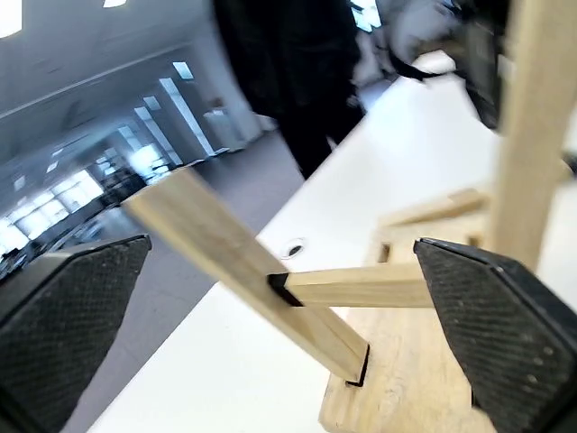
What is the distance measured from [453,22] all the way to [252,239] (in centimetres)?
18.5

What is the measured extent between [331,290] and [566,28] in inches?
5.99

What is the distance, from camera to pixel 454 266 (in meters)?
0.074

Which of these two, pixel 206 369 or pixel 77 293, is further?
pixel 206 369

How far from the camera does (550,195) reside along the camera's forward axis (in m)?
0.123

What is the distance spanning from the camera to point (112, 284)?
0.253ft

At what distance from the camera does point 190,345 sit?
41.6 centimetres

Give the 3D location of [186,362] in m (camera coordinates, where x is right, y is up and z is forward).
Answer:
(-0.145, -0.188, 0.392)

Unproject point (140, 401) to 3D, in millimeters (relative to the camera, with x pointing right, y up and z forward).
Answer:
(-202, -235, 375)

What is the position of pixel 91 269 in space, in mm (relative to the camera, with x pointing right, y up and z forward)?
(-49, -10, 69)

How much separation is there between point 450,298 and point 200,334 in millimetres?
418

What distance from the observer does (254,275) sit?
0.636 ft

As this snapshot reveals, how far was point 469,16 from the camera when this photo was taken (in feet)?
0.508

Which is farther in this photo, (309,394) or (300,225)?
(300,225)

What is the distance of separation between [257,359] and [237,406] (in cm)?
5.2

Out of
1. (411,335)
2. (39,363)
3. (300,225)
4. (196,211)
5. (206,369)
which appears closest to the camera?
(39,363)

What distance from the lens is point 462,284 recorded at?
0.070m

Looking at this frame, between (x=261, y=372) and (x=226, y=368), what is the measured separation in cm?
5.7

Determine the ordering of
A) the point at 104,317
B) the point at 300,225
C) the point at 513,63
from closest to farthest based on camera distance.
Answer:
1. the point at 104,317
2. the point at 513,63
3. the point at 300,225

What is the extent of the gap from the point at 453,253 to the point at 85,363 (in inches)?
3.81

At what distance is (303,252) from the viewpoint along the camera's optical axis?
467 millimetres

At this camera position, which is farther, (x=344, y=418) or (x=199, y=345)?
(x=199, y=345)

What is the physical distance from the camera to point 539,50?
10.0cm
